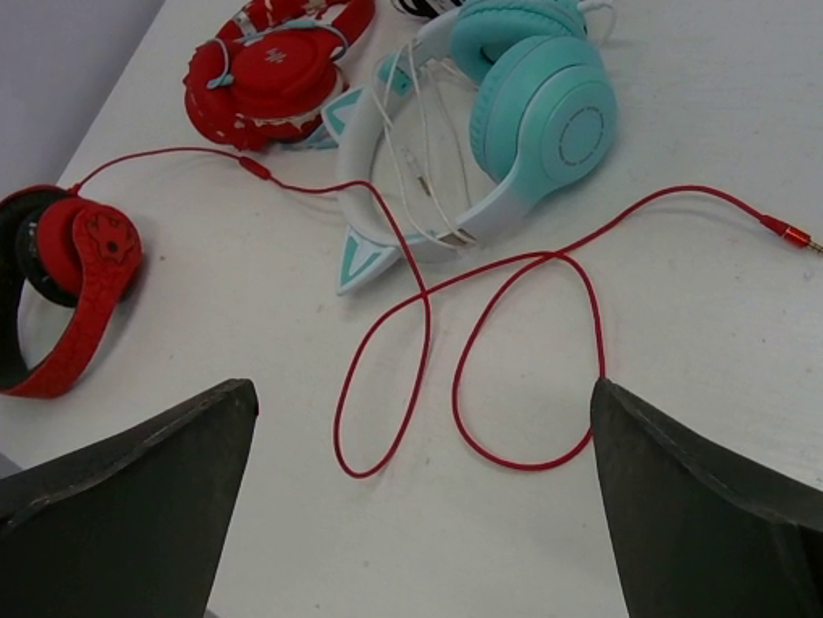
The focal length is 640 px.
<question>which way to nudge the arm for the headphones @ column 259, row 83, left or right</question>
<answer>left</answer>
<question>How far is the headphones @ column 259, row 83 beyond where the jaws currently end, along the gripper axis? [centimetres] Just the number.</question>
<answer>36.6</answer>
